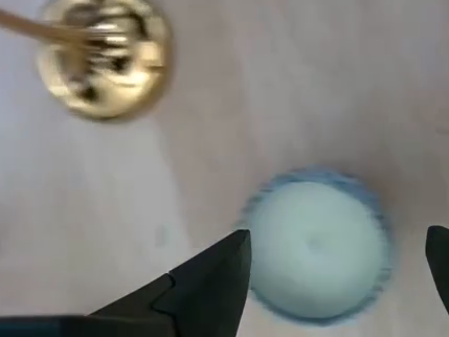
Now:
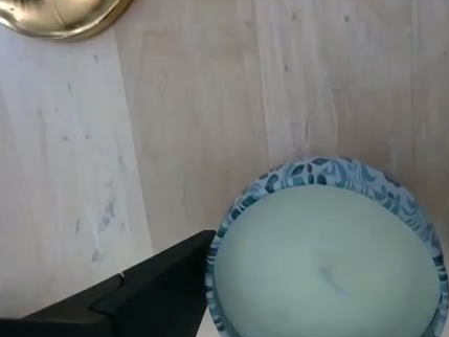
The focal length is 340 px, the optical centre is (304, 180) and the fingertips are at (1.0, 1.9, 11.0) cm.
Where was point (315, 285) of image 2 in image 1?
[302, 254]
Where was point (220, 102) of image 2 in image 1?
[226, 144]
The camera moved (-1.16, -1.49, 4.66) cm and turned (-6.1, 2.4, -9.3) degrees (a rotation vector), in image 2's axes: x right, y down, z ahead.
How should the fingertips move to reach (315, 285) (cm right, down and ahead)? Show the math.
In image 1: (302, 254)
Lens distortion: small
With the camera's turn undone = (302, 254) rotated by (6.1, -2.4, 9.3) degrees = (279, 215)
Parallax in y = 215 − 285 = -70 px
Pixels from centre = 215 − 180 = 35 px
Depth = (focal length × move down − pixels from centre × move ahead) ÷ parallax = (340 × (-1.49) − 35 × 4.66) ÷ (-70) = (-506.6 − 163.1) ÷ (-70) = -669.7 ÷ (-70) = 9.6 cm
Right of the camera = (x − centre x) × depth ÷ focal length = (315 − 304) × 9.6 ÷ 340 = 0.3 cm
Down from the camera = (y − centre y) × depth ÷ focal length = (285 − 180) × 9.6 ÷ 340 = 3.0 cm
From the fingertips = (right, down, depth) − fingertips = (0.3, 3.0, 9.6) − (1.0, 1.9, 11.0) = (-0.7, 1.1, -1.4) cm
Between the fingers? yes
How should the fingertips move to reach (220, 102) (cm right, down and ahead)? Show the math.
In image 1: (226, 144)
Lens distortion: small
With the camera's turn undone = (226, 144) rotated by (6.1, -2.4, 9.3) degrees = (219, 93)
Parallax in y = 93 − 102 = -9 px, too small to triangulate
Estimated depth ≈ 11.1 cm
Right of the camera = (x − centre x) × depth ÷ focal length = (220 − 304) × 11.1 ÷ 340 = -2.7 cm
Down from the camera = (y − centre y) × depth ÷ focal length = (102 − 180) × 11.1 ÷ 340 = -2.5 cm
From the fingertips = (right, down, depth) − fingertips = (-2.7, -2.5, 11.1) − (1.0, 1.9, 11.0) = (-3.7, -4.4, 0.1) cm
Between the fingers? no
